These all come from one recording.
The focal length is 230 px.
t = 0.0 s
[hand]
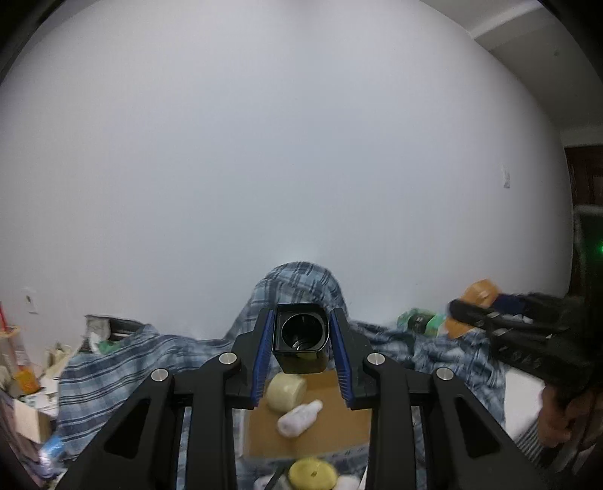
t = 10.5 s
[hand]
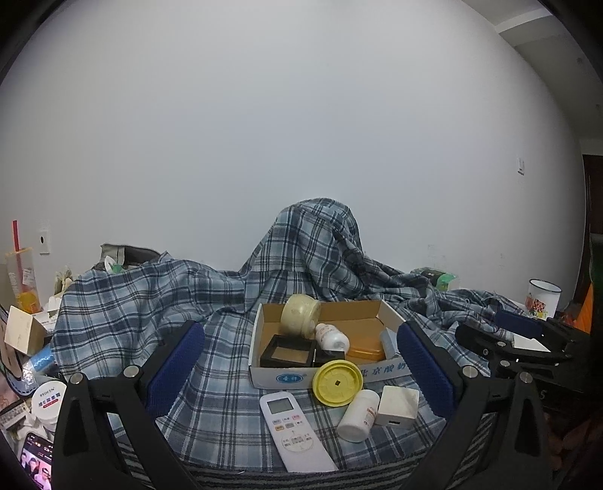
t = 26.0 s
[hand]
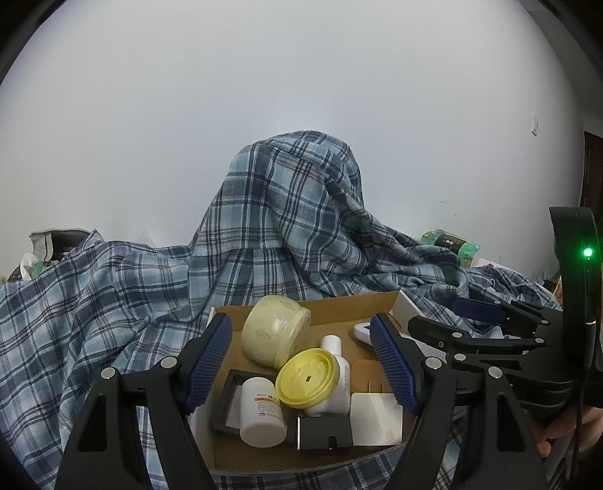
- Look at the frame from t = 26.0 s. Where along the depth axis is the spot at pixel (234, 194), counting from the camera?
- 239 mm.
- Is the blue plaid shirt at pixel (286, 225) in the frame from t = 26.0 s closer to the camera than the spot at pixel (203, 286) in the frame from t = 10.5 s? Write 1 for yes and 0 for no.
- 1
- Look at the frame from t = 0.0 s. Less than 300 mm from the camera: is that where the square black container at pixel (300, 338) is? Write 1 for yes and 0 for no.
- 1
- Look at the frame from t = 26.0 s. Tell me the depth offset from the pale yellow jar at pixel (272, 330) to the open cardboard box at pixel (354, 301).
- 87 mm.
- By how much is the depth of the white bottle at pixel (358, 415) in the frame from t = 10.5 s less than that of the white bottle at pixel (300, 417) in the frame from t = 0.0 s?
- 99 mm.
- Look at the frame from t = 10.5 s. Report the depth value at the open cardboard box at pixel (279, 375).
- 245 mm.
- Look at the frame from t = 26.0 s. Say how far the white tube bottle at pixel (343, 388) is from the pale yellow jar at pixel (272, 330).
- 77 mm.
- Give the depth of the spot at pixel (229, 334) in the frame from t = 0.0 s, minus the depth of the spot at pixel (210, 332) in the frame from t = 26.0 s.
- 401 mm.
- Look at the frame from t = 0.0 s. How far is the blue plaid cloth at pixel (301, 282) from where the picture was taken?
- 443 mm.
